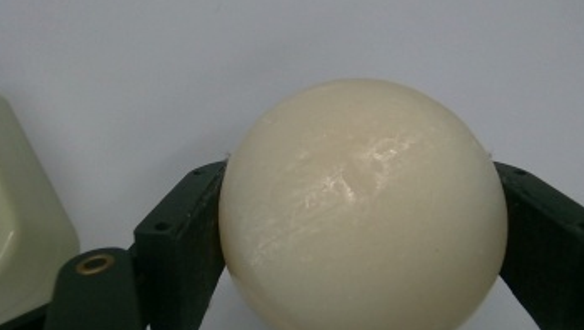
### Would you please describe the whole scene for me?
A gripper is holding a round, slightly shiny object with a few scuff-like marks on its surface. Behind it is a plain, pale background, and part of another smooth, light-coloured object is visible at the left edge.

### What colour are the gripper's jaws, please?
Very dark, nearly black.

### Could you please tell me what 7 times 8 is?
It's 56.

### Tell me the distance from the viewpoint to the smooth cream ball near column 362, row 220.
around 68 mm

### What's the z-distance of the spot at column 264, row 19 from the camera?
around 207 mm

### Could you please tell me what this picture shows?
It shows a rounded, pale object held between the dark jaws of a gripper, above a plain light surface.

